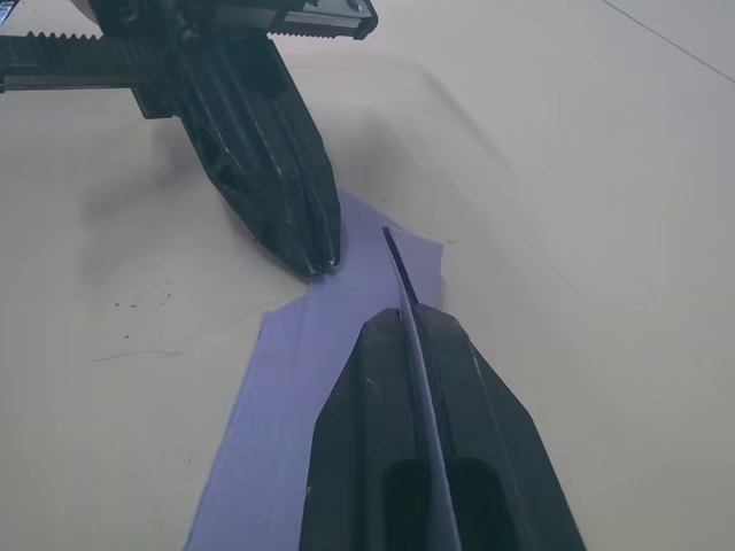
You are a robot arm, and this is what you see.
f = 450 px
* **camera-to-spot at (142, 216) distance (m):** 0.15
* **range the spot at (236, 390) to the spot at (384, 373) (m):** 0.06
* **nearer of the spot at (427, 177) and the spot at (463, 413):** spot at (463, 413)
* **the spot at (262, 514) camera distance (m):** 0.09
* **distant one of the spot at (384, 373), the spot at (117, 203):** spot at (117, 203)
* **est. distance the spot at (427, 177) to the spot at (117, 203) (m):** 0.11
